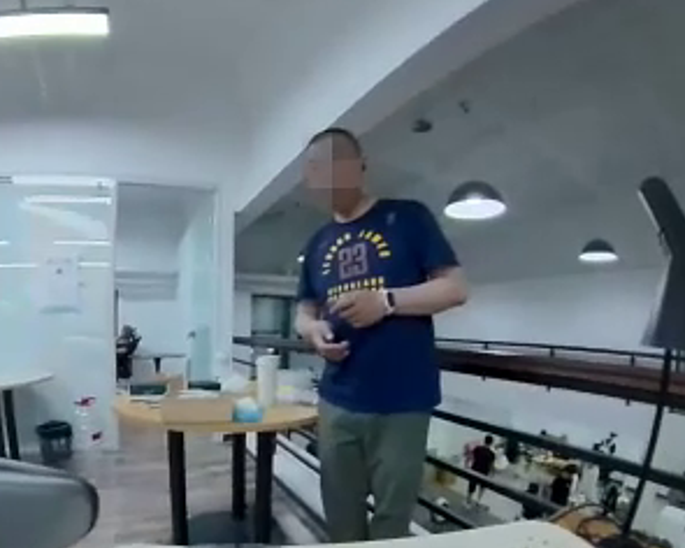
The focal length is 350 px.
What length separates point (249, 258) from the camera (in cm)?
563.0

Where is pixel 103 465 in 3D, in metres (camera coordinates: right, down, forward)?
(-1.689, 1.327, 1.845)

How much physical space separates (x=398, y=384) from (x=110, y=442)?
250.8 centimetres

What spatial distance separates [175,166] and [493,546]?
327.5 cm

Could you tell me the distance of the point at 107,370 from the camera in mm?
2273

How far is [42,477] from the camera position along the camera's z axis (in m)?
0.069

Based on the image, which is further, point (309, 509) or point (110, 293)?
point (110, 293)

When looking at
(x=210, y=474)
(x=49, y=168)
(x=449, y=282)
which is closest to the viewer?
(x=449, y=282)

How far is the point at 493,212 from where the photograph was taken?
3.182 meters

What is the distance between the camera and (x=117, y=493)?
4.902 ft

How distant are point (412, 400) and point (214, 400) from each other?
57.7 centimetres

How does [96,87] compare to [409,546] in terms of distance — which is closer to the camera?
[409,546]

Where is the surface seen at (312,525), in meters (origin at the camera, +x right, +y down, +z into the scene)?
(-0.093, 1.281, 1.507)

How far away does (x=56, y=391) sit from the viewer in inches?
78.24

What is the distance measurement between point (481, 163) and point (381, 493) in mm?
4311

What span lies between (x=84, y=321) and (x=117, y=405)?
167.2 centimetres

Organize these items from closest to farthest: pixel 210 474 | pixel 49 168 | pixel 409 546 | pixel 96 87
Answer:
1. pixel 409 546
2. pixel 210 474
3. pixel 49 168
4. pixel 96 87

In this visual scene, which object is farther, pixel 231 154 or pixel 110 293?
pixel 231 154

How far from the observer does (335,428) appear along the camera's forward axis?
3.323 ft

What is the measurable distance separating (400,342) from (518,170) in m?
4.302

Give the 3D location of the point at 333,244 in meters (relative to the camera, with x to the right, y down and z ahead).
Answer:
(-0.028, -0.091, 1.131)

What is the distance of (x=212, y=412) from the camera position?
935 millimetres

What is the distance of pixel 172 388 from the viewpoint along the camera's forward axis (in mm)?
1197
